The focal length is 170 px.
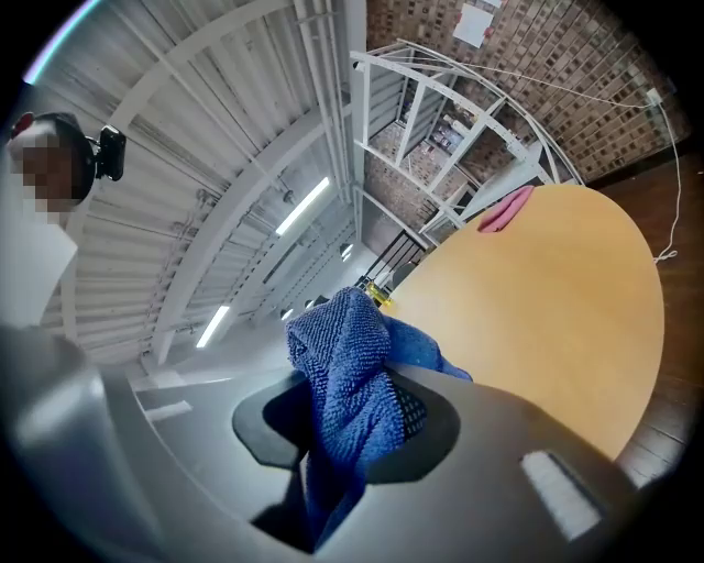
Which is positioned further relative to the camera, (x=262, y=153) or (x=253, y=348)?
(x=253, y=348)

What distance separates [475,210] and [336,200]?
3415 mm

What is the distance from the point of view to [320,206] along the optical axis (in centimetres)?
345.1

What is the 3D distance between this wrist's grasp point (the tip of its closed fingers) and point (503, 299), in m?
0.29

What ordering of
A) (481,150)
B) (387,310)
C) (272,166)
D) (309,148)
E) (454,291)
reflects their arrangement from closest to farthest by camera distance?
(454,291) < (387,310) < (481,150) < (272,166) < (309,148)

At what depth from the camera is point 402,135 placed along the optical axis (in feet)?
5.58

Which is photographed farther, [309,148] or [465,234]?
[309,148]

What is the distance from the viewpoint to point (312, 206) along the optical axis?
337.9cm

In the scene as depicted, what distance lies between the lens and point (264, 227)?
9.587ft

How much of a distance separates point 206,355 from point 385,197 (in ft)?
18.41

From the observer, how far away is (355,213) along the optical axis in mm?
4658

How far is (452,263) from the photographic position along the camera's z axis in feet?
1.69

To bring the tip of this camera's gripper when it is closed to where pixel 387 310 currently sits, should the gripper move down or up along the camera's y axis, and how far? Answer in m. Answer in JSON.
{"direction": "down", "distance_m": 0.103}

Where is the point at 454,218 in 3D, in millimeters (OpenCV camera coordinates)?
(1051, -613, 1477)

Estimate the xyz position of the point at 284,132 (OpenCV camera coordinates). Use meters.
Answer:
(-0.869, -1.906, 1.669)

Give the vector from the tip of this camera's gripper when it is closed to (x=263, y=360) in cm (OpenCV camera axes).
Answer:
(-264.8, 242.0, 431.0)

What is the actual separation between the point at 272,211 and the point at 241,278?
1756 mm

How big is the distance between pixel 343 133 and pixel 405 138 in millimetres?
1515

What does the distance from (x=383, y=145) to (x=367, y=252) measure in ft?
10.12

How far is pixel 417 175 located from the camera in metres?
2.16

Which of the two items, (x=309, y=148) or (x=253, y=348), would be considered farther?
(x=253, y=348)

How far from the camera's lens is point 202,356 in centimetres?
298.7

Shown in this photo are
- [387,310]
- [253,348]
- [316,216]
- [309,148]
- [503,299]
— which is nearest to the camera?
[503,299]

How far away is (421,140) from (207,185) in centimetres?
250.4

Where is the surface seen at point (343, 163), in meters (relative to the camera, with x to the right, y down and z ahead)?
(-0.134, -2.096, 2.672)

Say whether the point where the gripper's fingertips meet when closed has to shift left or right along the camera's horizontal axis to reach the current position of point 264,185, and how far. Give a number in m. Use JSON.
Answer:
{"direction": "left", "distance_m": 1.085}

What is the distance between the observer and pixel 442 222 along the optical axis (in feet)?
5.99
